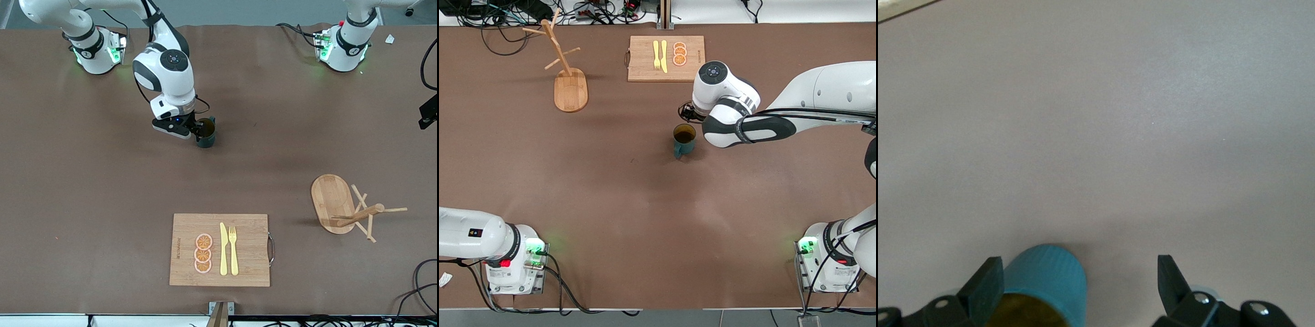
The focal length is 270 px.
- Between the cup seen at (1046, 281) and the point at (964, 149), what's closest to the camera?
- the cup seen at (1046, 281)
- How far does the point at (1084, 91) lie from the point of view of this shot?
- 24.7 centimetres
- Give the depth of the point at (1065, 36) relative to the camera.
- 24.8 centimetres
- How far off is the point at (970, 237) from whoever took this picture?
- 24.9 centimetres
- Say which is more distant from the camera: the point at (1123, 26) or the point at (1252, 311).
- the point at (1123, 26)
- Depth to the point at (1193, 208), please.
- 24.4 centimetres
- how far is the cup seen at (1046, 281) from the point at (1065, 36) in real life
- 21.3 centimetres
